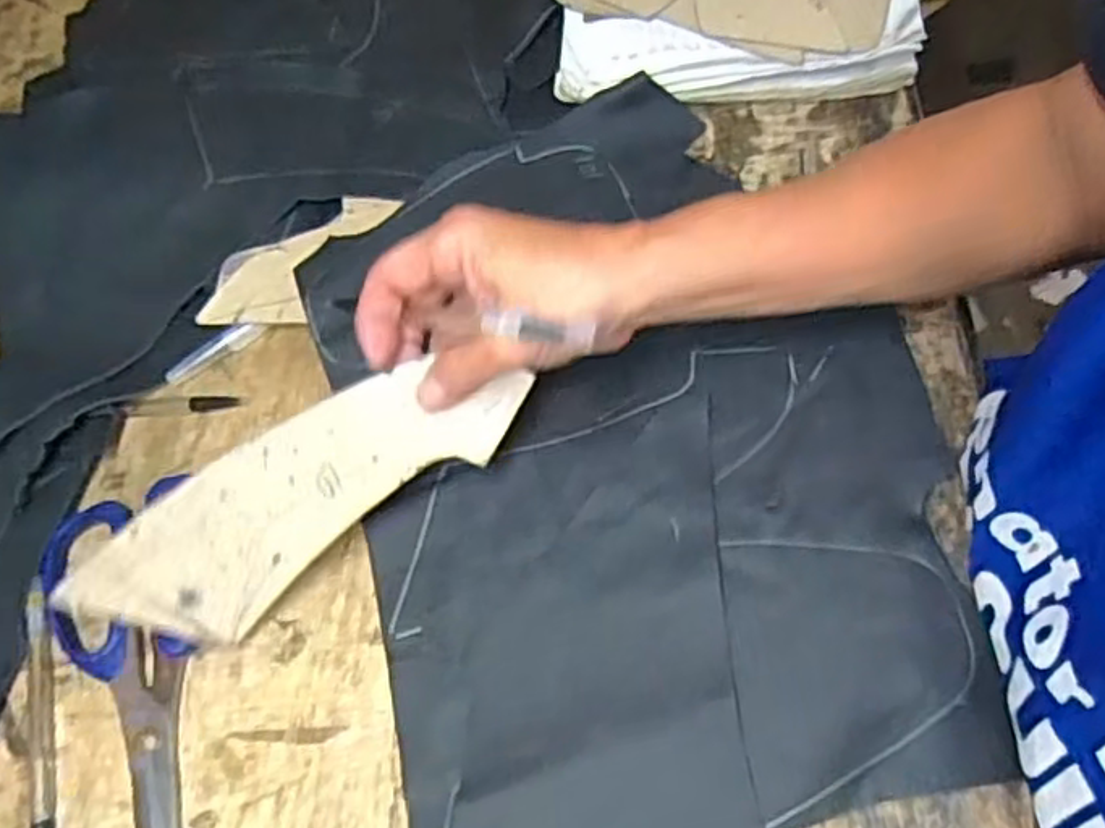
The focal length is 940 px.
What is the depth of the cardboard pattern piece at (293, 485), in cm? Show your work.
Edge pixels: (155, 635), (519, 372)
Actual span: about 18.5 cm
Span in pixels = sqrt((519 - 155)^2 + (635 - 372)^2) = 449 px
Depth = focal length * actual span / span in pixels = 940 * 18.5 / 449 = 38.7 cm
